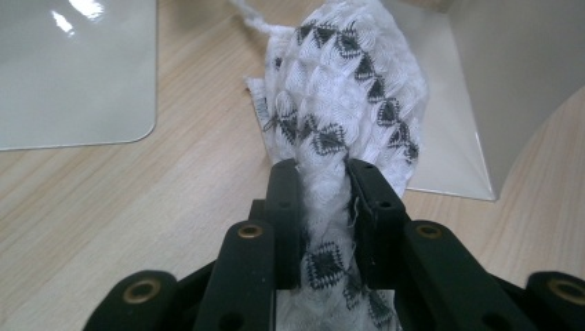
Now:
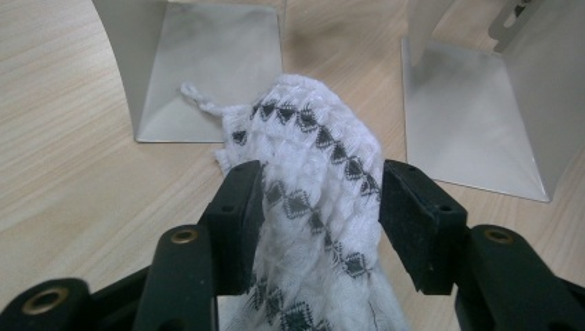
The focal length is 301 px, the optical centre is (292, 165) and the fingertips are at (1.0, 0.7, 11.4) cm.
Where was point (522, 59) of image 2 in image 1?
[469, 20]
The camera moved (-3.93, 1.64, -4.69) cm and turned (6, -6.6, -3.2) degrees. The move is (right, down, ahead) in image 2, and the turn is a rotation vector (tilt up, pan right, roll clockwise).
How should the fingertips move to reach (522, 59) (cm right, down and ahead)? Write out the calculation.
Match in image 1: (469, 20)
Lens distortion: small
Without the rotation = (469, 20) rotated by (-6, 6.6, 3.2) degrees = (517, 59)
Parallax in x = 517 - 522 = -5 px, too small to triangulate
Estimated depth ~ 22.1 cm
Right of the camera ~ 17.1 cm
Down from the camera ~ -7.9 cm
From the fingertips = (right, down, depth) - fingertips = (17.1, -7.9, 22.1) - (1.0, 0.7, 11.4) = (16.1, -8.6, 10.7) cm
Is that point where the fingertips would close? no
